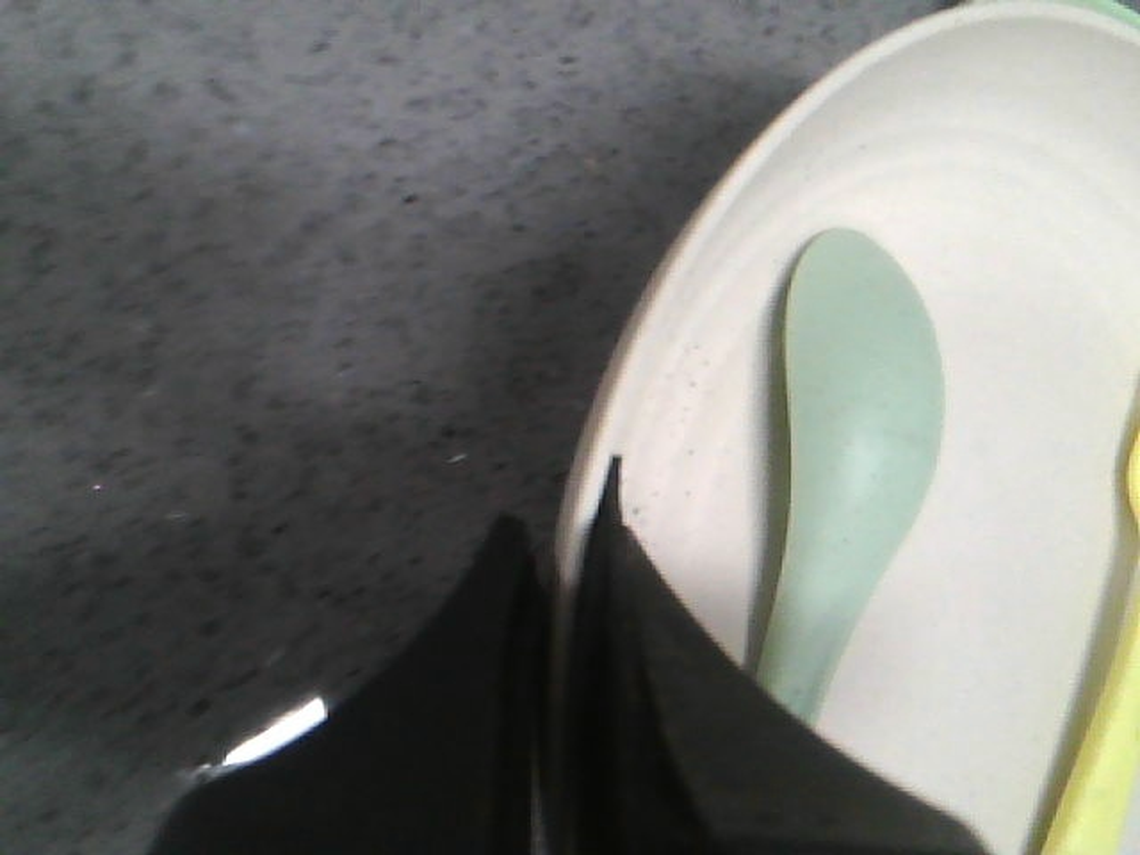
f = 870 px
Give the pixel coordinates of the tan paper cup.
Not in view.
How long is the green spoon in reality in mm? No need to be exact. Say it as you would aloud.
Eighty-six millimetres.
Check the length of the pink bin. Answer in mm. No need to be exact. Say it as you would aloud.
Not visible.
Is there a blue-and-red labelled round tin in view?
No.
